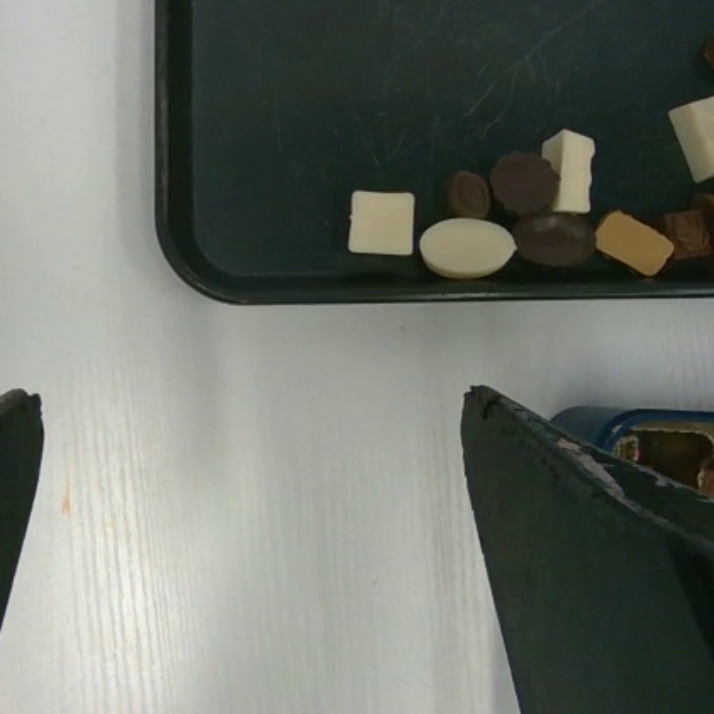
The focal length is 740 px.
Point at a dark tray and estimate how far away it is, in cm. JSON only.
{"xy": [394, 34], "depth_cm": 34.5}
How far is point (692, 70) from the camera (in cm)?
34.5
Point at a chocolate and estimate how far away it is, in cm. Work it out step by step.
Position in the image: (555, 238)
Opposite edges: (516, 240), (594, 240)
Size in the image = 594 - 516 = 78 px
Actual size ≈ 3.3 cm
Distance from the camera = focal length × actual size / size in the image = 740 × 3.3 / 78 = 31.3 cm
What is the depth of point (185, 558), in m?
0.318
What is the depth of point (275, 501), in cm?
32.1
